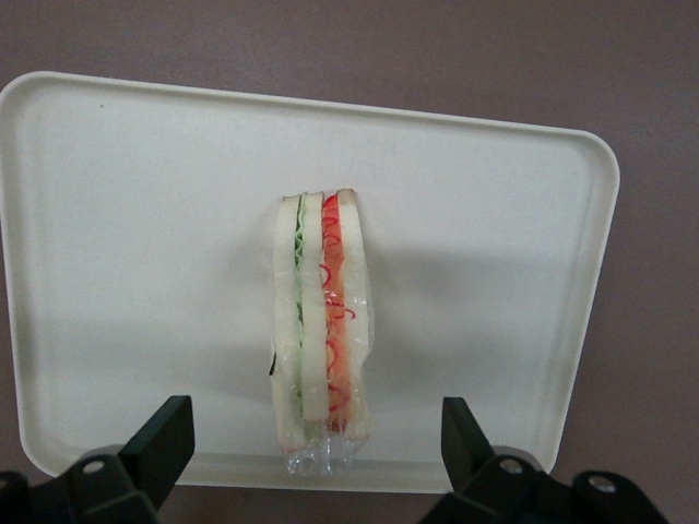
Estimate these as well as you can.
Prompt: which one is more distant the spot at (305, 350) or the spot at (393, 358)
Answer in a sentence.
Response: The spot at (393, 358) is further.

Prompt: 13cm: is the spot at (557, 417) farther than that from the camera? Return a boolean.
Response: True

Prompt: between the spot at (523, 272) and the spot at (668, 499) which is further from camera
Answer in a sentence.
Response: The spot at (668, 499) is more distant.

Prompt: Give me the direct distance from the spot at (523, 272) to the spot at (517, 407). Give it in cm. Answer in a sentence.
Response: They're about 10.4cm apart.

